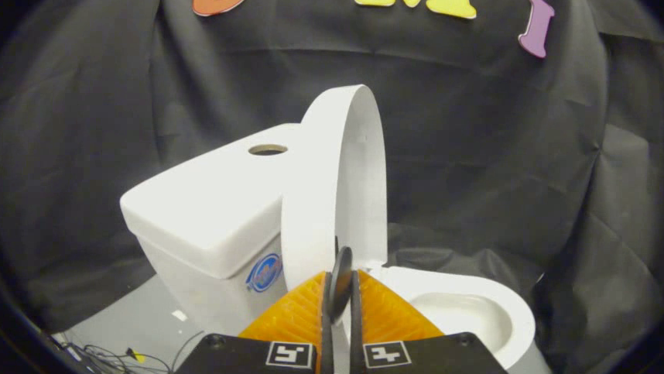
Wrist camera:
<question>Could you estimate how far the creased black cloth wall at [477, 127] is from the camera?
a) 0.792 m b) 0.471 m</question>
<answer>a</answer>
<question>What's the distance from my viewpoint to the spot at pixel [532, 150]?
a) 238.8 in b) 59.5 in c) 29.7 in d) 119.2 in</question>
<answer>c</answer>
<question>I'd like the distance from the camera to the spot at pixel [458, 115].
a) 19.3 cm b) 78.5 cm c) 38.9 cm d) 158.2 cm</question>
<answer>b</answer>
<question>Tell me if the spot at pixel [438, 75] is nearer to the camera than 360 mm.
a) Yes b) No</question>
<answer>b</answer>
